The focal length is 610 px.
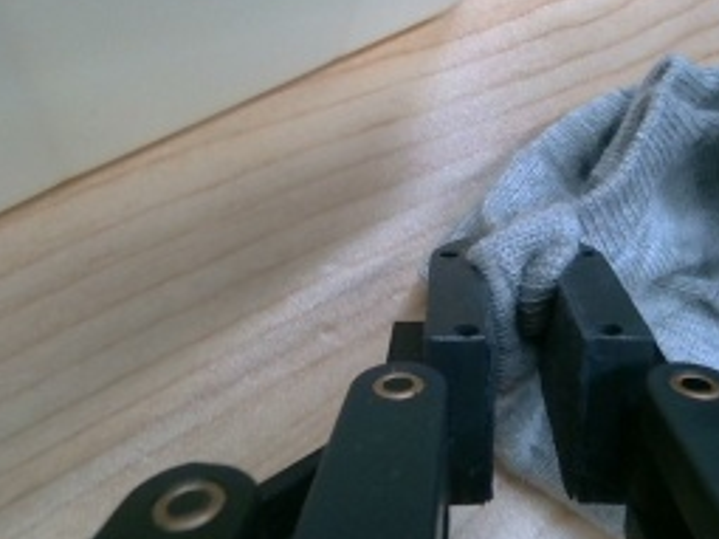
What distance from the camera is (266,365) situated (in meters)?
0.110

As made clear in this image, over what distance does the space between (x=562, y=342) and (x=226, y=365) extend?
0.057 m

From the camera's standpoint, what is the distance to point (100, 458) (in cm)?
10.0

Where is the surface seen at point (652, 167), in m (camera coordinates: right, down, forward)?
(0.048, -0.017, 0.094)

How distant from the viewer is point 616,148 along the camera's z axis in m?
0.101

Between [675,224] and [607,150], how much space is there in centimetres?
1.9

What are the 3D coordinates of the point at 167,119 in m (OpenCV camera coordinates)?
(-0.033, -0.026, 0.113)

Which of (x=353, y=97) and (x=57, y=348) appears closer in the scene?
(x=57, y=348)

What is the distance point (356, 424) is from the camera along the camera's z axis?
0.064m

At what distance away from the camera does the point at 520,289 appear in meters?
0.091

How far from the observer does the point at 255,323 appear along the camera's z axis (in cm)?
11.2

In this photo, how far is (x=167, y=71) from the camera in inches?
3.96

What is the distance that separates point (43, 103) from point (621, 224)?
3.39 inches

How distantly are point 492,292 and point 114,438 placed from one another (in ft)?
0.205

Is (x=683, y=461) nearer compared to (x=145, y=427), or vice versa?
(x=683, y=461)

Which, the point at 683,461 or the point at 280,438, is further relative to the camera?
the point at 280,438

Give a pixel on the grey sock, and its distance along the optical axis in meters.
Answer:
[683, 255], 0.097 meters

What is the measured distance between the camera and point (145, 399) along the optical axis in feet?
0.343
